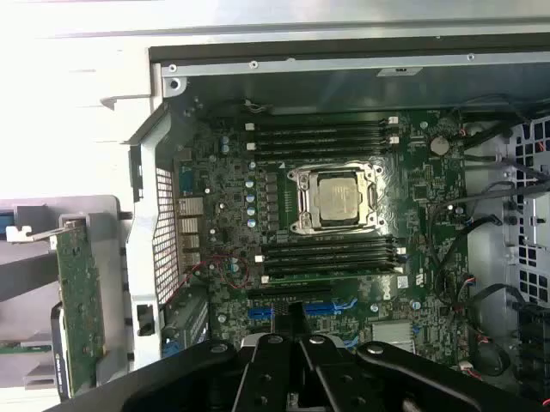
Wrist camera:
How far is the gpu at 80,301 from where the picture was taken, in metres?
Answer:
0.315
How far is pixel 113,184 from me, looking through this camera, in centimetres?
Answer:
37.3
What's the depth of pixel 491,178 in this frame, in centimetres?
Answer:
37.9
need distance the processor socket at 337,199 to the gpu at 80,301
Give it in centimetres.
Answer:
26.9
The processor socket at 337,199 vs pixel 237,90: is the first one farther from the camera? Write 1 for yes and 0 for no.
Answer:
1
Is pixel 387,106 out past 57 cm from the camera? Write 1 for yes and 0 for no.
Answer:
0
